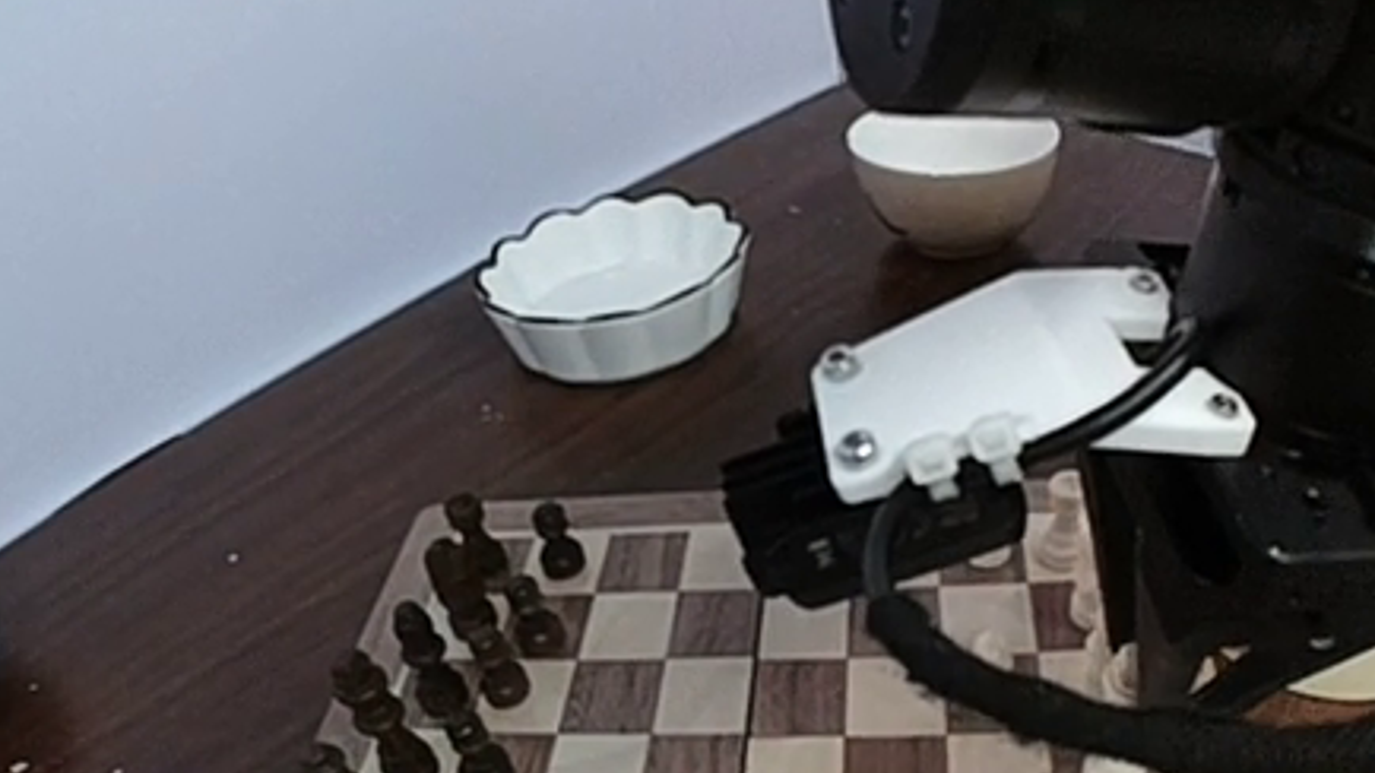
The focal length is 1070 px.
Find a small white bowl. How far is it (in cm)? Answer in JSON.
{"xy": [958, 182], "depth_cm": 50.9}
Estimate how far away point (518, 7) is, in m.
0.65
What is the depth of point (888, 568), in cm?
17.4
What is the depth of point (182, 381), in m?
0.57
